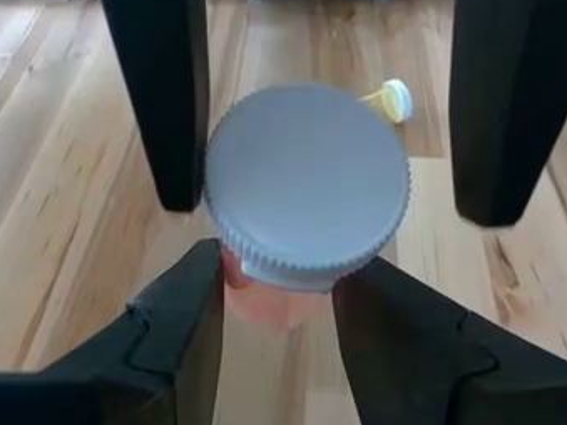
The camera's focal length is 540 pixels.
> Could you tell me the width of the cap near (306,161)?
1 inch.
